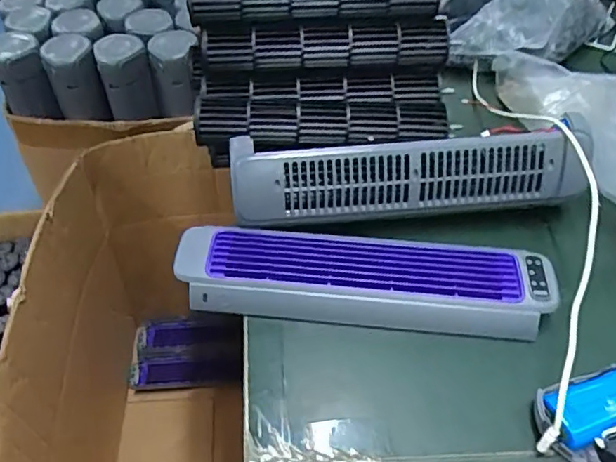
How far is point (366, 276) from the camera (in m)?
0.440
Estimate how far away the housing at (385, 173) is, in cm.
48.0
